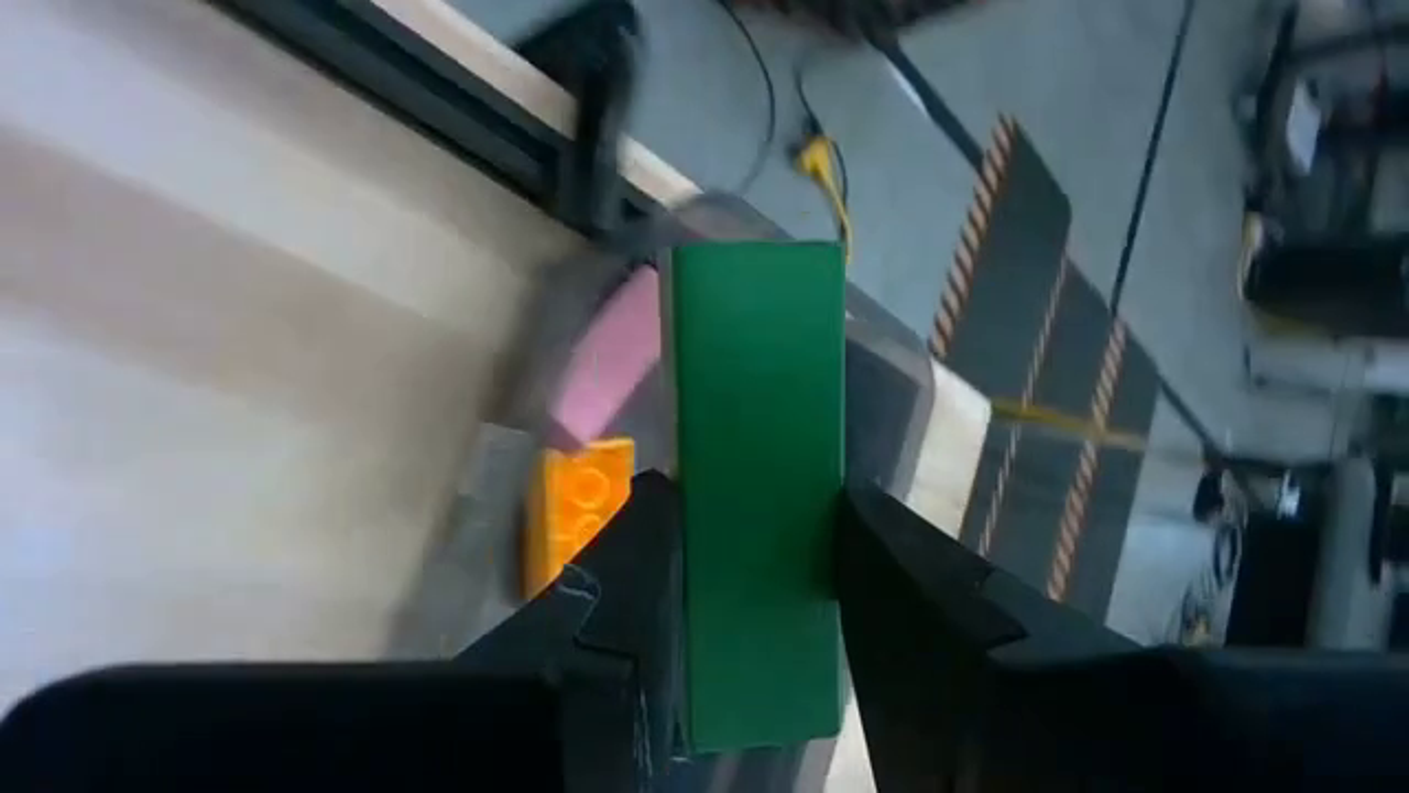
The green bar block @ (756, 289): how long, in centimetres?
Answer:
around 7.0 centimetres
